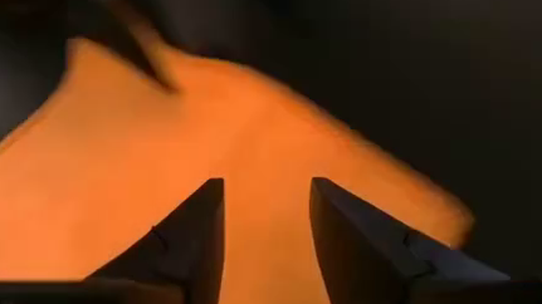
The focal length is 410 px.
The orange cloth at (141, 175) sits 17.2 cm from the camera.
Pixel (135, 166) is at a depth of 17.5 cm.
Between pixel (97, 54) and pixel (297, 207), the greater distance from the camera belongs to pixel (97, 54).
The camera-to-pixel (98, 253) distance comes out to 15.9 cm.
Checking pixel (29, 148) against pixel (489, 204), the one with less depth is pixel (489, 204).
